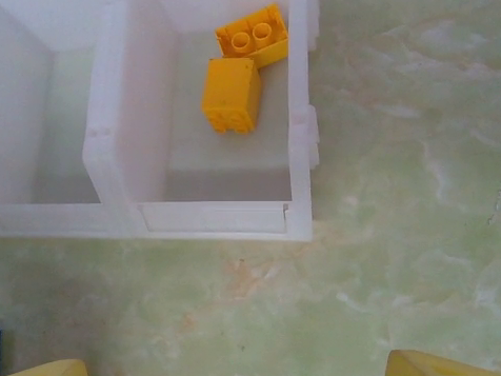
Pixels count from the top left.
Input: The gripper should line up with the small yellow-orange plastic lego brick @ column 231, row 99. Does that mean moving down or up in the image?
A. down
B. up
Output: B
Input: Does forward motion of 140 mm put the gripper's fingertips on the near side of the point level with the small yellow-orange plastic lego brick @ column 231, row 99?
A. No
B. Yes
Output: B
